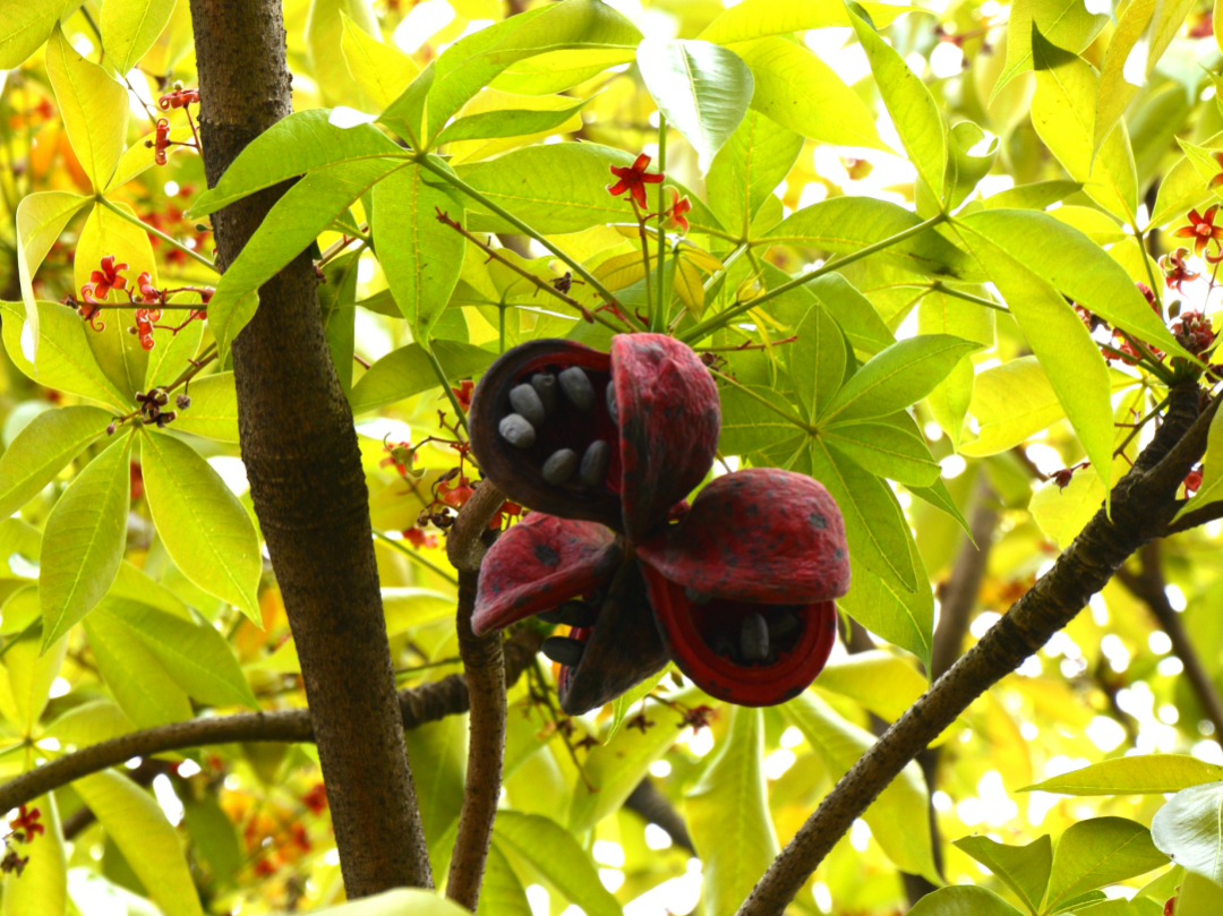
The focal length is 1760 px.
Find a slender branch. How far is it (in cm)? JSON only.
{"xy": [1003, 640], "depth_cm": 61.0}
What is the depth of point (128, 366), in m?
0.68
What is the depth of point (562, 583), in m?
0.53
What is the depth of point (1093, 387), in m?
0.54
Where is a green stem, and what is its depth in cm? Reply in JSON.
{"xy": [805, 279], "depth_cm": 59.4}
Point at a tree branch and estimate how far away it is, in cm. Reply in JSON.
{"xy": [484, 701], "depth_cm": 63.5}
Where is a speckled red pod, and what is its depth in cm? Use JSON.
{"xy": [635, 437], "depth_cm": 49.5}
